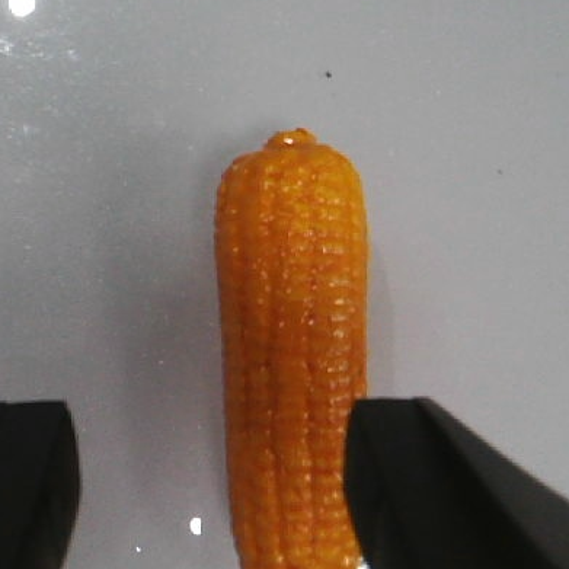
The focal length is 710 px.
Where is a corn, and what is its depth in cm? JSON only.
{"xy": [290, 224], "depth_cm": 19.3}
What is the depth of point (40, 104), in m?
0.246
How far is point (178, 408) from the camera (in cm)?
23.0
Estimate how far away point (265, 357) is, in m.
0.192
